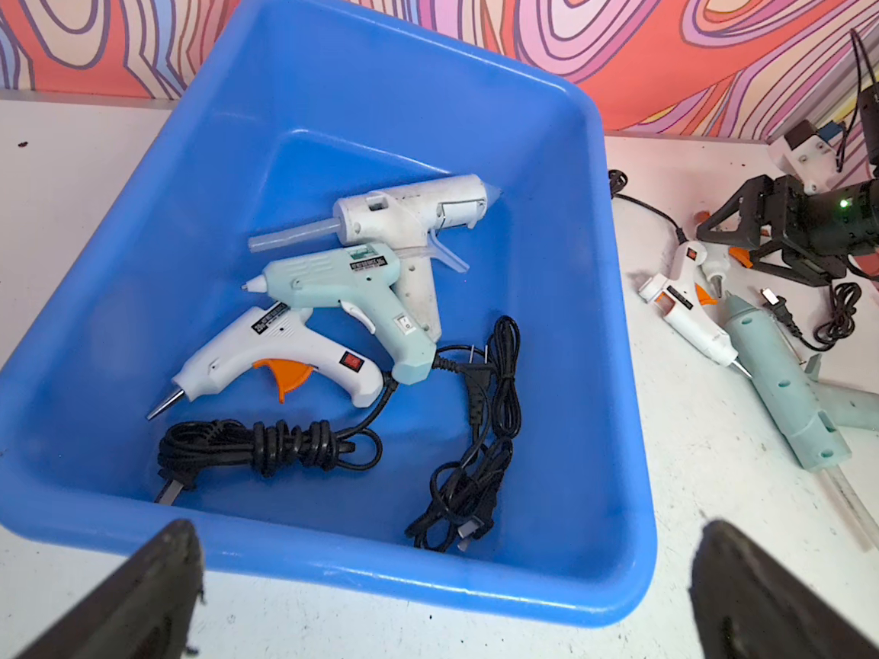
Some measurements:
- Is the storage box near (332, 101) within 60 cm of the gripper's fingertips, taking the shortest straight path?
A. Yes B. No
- A. Yes
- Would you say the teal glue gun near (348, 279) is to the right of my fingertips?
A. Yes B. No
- B. No
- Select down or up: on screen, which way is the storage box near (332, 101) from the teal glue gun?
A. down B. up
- B. up
